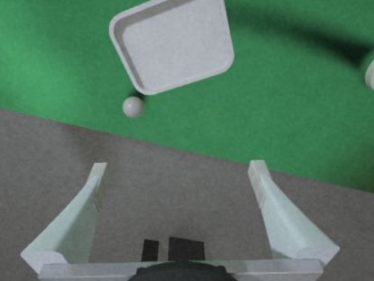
dist the ball seen at <133, 106> to the tray seen at <174, 39>: 146 mm.
measured distance the surface at <197, 170> to the surface at <119, 92>: 1533 mm.
the surface at <250, 79> distance from the surface at <320, 201>: 2243 mm.
distance the surface at <184, 201> to the surface at <92, 20>: 1973 mm.
distance camera to the tray seen at <174, 39>: 386 mm.
greater camera distance (the surface at <197, 170>, the surface at <119, 92>): The surface at <197, 170>.
distance camera to the ball seen at <133, 106>: 426 mm.
